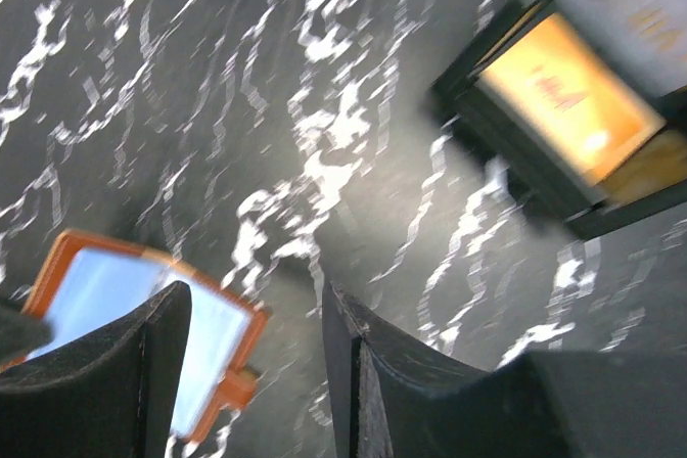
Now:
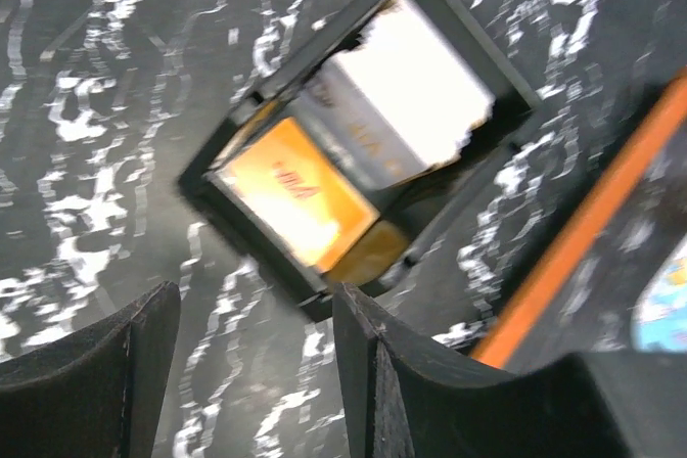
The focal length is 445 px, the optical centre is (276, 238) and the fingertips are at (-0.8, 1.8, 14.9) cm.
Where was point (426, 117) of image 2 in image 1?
out of view
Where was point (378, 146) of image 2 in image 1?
[678, 33]
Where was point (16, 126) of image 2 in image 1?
[269, 48]
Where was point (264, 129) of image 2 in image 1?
[523, 29]
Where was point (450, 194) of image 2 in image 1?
out of view
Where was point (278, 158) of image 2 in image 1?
[537, 63]
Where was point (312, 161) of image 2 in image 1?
[576, 64]
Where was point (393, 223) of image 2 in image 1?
[681, 133]
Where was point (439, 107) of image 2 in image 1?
out of view
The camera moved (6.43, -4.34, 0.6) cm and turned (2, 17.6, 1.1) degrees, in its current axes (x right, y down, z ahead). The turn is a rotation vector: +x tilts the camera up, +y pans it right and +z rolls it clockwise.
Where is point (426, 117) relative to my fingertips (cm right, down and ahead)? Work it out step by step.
Same point in image 1: out of view, so can't triangulate
Depth by eye ≈ 25.5 cm
Right of the camera = (x - centre x) · depth / focal length = (426 - 276) · 25.5 / 445 = 8.6 cm
Down from the camera = (y - centre y) · depth / focal length = (117 - 238) · 25.5 / 445 = -6.9 cm
From the fingertips = (right, down, depth) - fingertips = (8.6, -6.9, 25.5) - (-0.8, 1.8, 14.9) = (9.4, -8.7, 10.6) cm
Between the fingers? no
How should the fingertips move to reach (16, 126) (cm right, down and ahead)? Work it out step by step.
Same point in image 1: (269, 48)
Lens distortion: small
Corrected for the turn = (269, 48) rotated by (-2, -17.6, -1.1) degrees = (124, 58)
Parallax in x = 124 - 16 = 108 px
Pixels from centre = 124 - 276 = -152 px
Depth = (focal length · move right - pixels from centre · move ahead) / parallax = (445 · 6.43 - (-152) · 0.6) / 108 = (2861.35 - (-91.2)) / 108 = 2952.55 / 108 = 27.3 cm
Right of the camera ≈ -16.1 cm
Down from the camera ≈ -7.0 cm
From the fingertips = (right, down, depth) - fingertips = (-16.1, -7.0, 27.3) - (-0.8, 1.8, 14.9) = (-15.3, -8.8, 12.4) cm
Between the fingers? no
